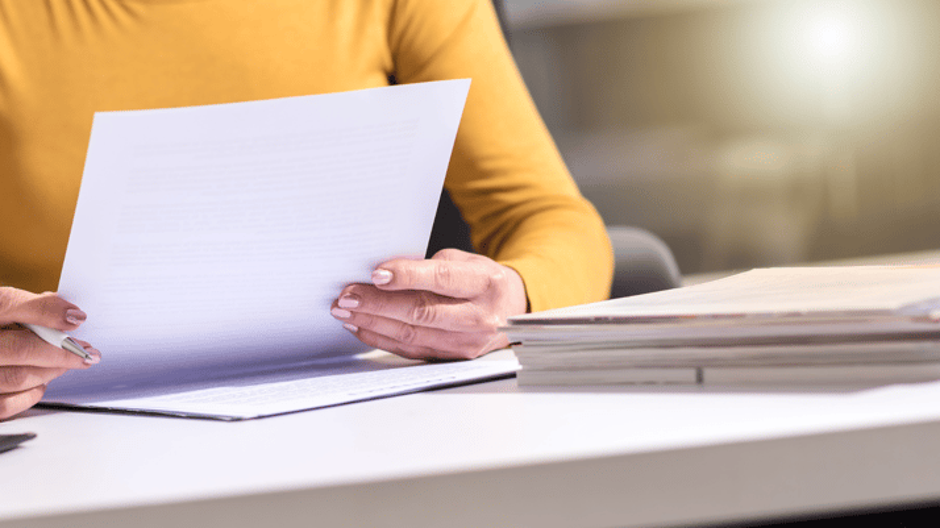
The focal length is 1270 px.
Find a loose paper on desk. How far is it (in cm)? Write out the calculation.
Location: (244, 233)
Opposite edges: (46, 399), (469, 83)
Span in pixels = √((469 - 46)² + (399 - 83)²) = 528 px
Actual span ≈ 29.7 cm
Depth = focal length · actual span / span in pixels = 1270 · 29.7 / 528 = 71.4 cm
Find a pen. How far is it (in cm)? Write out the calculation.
Location: (58, 340)
Opposite edges: (23, 323), (90, 356)
Span in pixels = √((90 - 23)² + (356 - 323)²) = 75 px
Actual span ≈ 4.1 cm
Depth = focal length · actual span / span in pixels = 1270 · 4.1 / 75 = 69.4 cm
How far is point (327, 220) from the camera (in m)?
0.723
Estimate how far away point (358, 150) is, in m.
0.706
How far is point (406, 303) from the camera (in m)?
0.786
